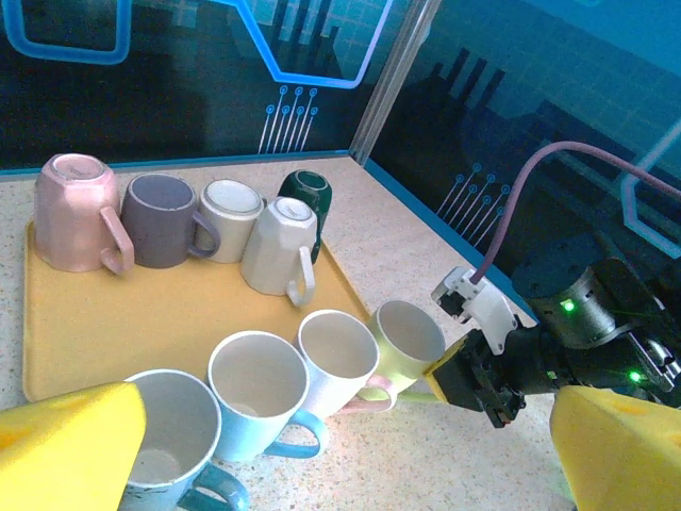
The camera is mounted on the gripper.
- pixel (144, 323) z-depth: 442 mm
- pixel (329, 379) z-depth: 359 mm
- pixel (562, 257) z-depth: 290 mm
